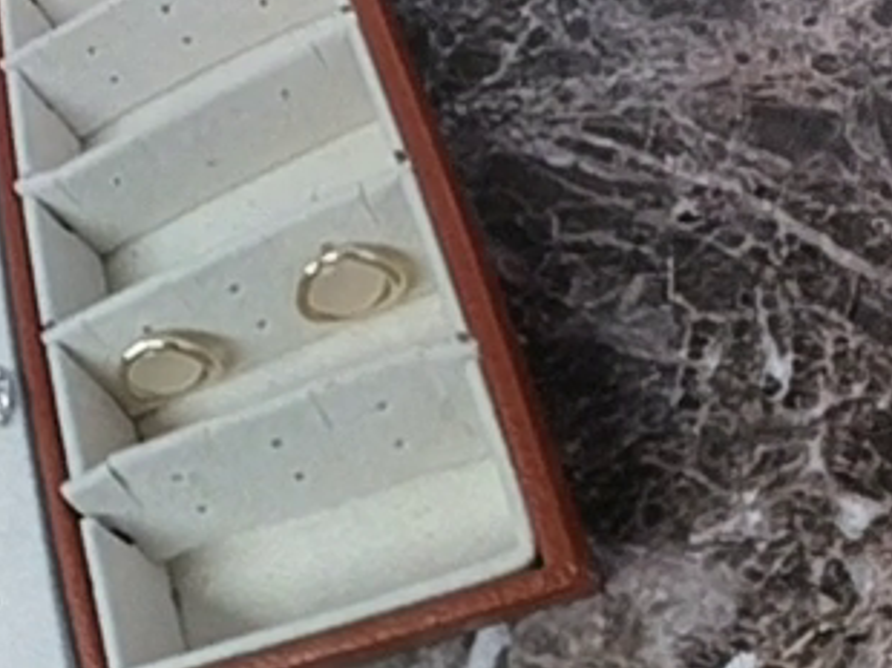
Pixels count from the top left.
[request] How far off is the cream tray from whoever took this picture in centimetres?
[reply] 12.7
[request] Work out how long the earring located at x=355, y=280 is. Give it in centimetres.
[reply] 1.4
[request] distance from camera to the earring located at x=355, y=280 in centimetres?
[reply] 12.2
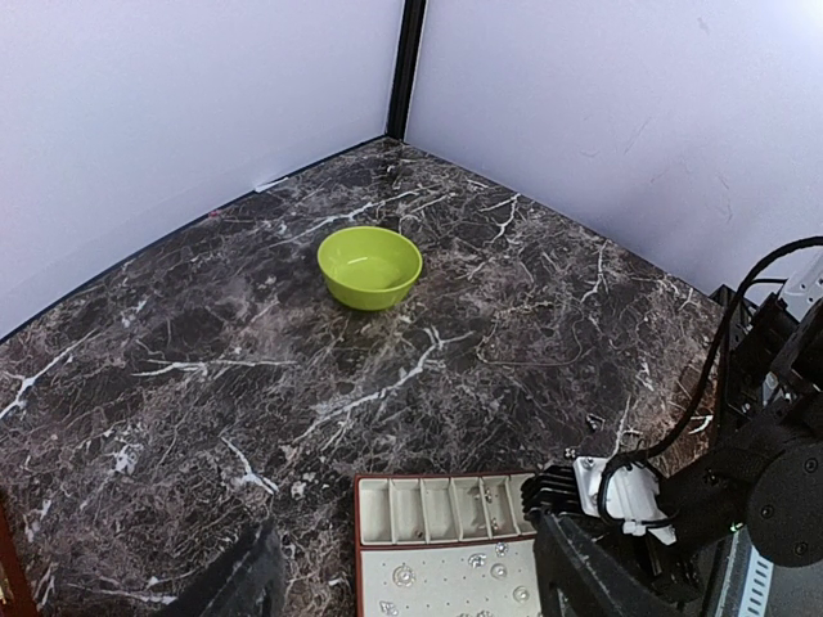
[request] How far off is the bowl from whoever took this picture in centimetres?
[reply] 52.1
